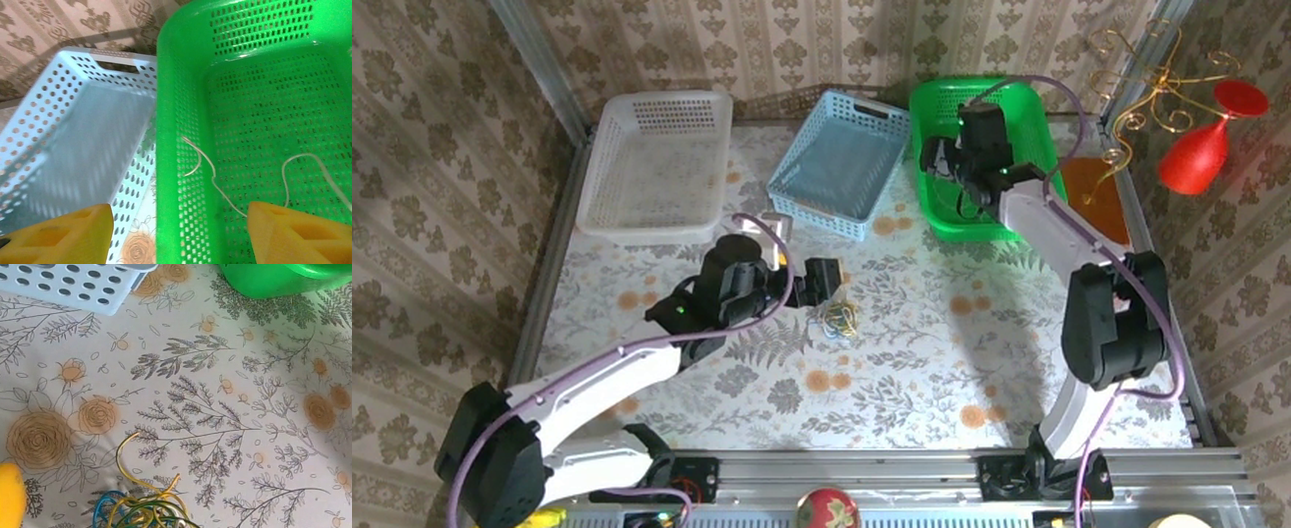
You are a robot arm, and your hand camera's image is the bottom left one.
> Along the approach direction, how far is the cover located at <282, 428> past the fingertips, in millimetres?
212
> Is the cover located at <282, 428> sitting left or right of the fingertips?
right
